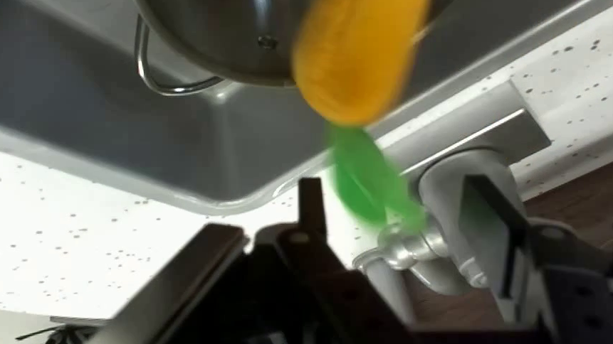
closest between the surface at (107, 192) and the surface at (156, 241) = surface at (107, 192)
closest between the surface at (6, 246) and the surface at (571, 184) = surface at (6, 246)
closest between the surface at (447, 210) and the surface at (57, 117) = surface at (57, 117)
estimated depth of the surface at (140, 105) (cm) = 28.2
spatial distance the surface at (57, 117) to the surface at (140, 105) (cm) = 4.5
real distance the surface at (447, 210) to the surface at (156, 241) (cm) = 18.5
